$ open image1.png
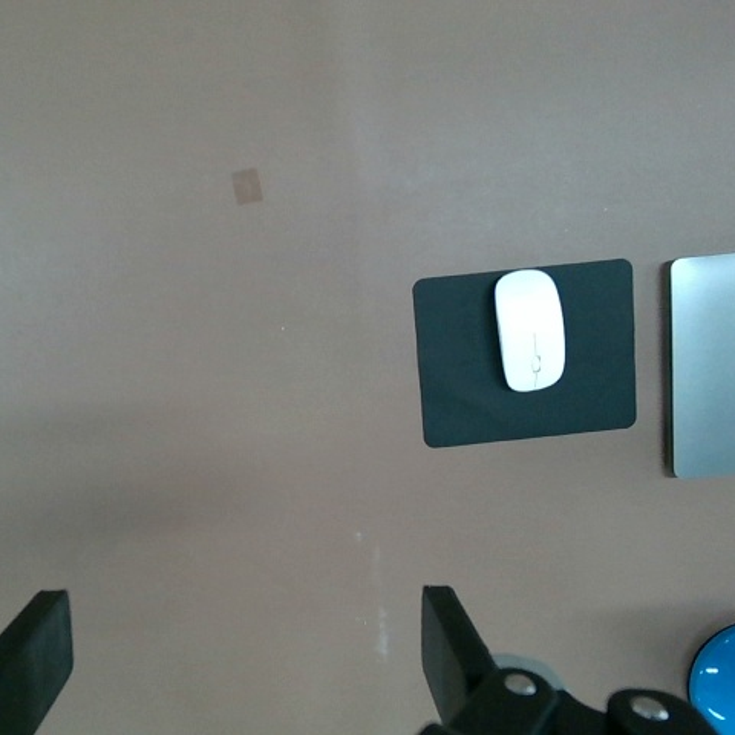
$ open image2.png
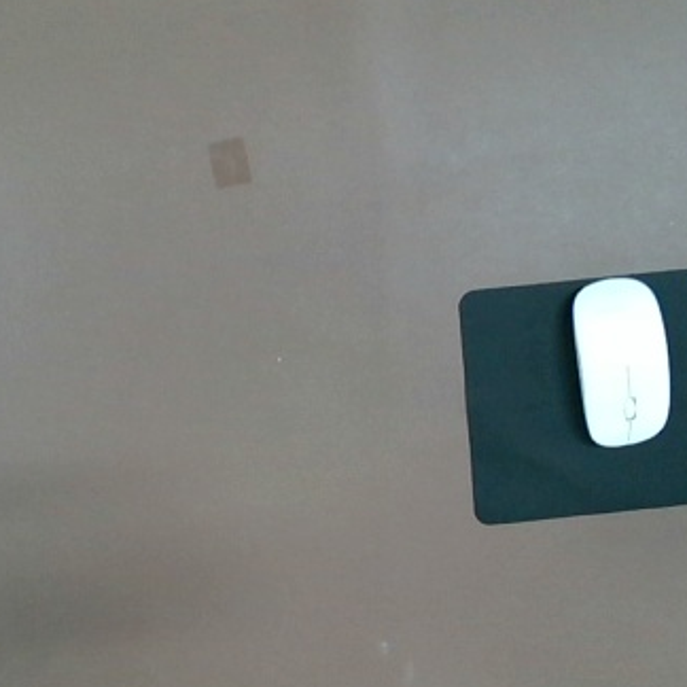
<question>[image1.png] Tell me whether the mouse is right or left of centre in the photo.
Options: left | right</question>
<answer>right</answer>
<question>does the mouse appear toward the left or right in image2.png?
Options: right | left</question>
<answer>right</answer>
